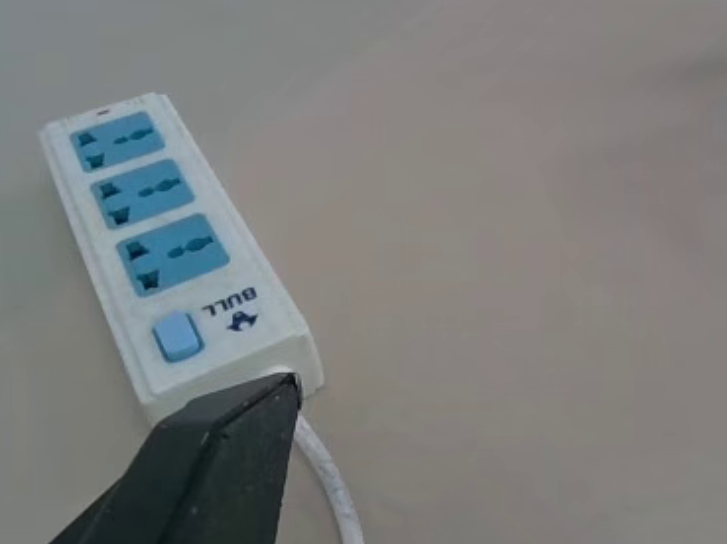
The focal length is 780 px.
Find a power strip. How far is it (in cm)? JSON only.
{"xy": [203, 318], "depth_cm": 25.0}
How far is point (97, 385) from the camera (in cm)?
29.1
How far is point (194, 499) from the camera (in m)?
0.068
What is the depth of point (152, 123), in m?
0.321
